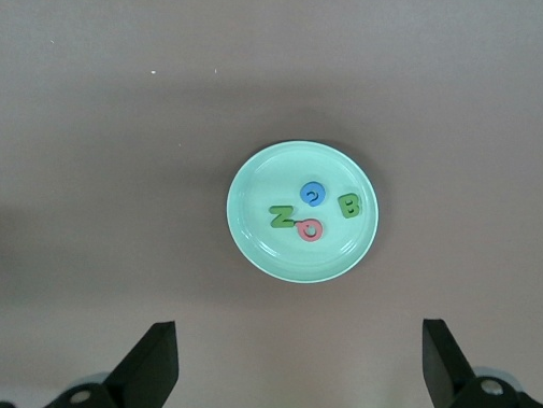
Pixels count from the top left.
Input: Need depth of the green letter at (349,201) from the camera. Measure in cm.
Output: I'd estimate 55cm.
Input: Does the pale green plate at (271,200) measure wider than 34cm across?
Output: No.
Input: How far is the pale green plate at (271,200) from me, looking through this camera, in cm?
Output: Estimated at 56cm.
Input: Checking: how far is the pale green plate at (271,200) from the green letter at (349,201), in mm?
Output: It comes to 105mm.
